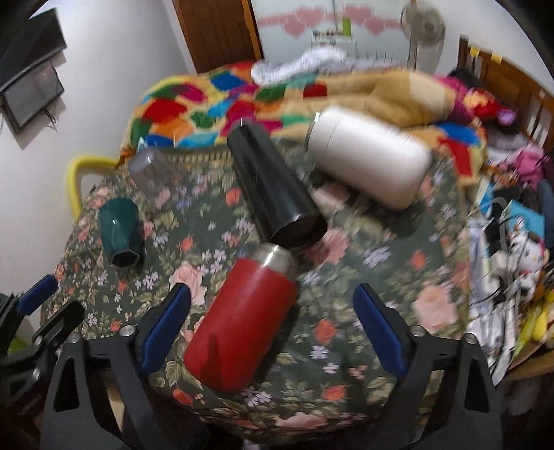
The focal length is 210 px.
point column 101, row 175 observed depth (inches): 42.6
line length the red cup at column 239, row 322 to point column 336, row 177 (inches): 8.3
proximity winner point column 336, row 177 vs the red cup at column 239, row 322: red cup at column 239, row 322
